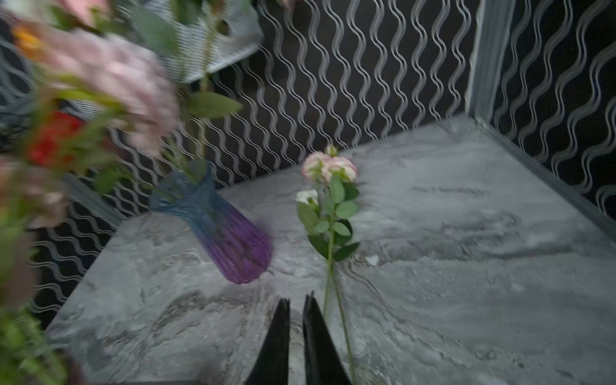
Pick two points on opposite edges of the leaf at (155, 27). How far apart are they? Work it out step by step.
Actual span: about 2.6 cm
Edge pixels: (145, 43), (162, 18)
Span in pixels = sqrt((162 - 145)^2 + (43 - 18)^2) = 30 px
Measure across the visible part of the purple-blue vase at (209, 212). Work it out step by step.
Actual span: about 23.4 cm
Edge pixels: (168, 175), (267, 266)
Span in pixels = sqrt((267 - 168)^2 + (266 - 175)^2) = 134 px
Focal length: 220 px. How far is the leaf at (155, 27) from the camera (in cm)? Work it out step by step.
Distance from the camera = focal length * actual span / span in pixels = 220 * 2.6 / 30 = 19.1 cm
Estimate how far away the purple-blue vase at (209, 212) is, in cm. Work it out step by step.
Distance from the camera = focal length * actual span / span in pixels = 220 * 23.4 / 134 = 38.4 cm
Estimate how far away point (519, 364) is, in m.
0.239
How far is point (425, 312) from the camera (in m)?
0.297
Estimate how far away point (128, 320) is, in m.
0.471
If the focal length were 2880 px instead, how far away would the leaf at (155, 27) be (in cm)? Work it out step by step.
Distance from the camera = focal length * actual span / span in pixels = 2880 * 2.6 / 30 = 249.6 cm
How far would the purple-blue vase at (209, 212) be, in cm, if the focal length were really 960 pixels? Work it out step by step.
Distance from the camera = focal length * actual span / span in pixels = 960 * 23.4 / 134 = 167.6 cm
